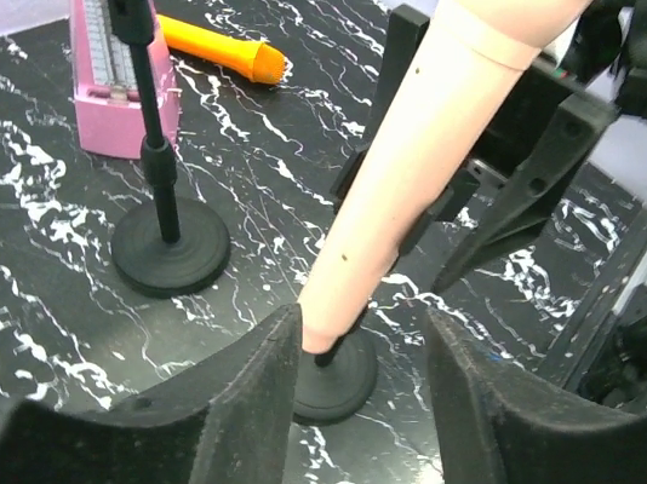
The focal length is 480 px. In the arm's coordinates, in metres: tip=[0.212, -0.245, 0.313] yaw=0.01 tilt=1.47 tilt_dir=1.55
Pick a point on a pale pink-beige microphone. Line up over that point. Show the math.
Pale pink-beige microphone: pixel (499, 13)
Spot straight below the gripper: (270, 475)
Error right in the image ≈ 0.023 m
Error up in the image ≈ 0.068 m
Image right, in the arm's axes = (cos(yaw), sin(yaw)) = (cos(0.01), sin(0.01)) = (1.000, 0.010)
Image up, in the arm's axes = (-sin(yaw), cos(yaw)) = (-0.010, 1.000)
Move = error right × image right + error up × image up = 0.023 × (1.000, 0.010) + 0.068 × (-0.010, 1.000) = (0.022, 0.068) m
Goal = tip + move = (0.212, -0.245) + (0.022, 0.068) = (0.234, -0.177) m
Distance to move = √(0.022² + 0.068²) = 0.071 m
Lined up to begin with (within 0.02 m)? 0.071 ≥ 0.02, so no
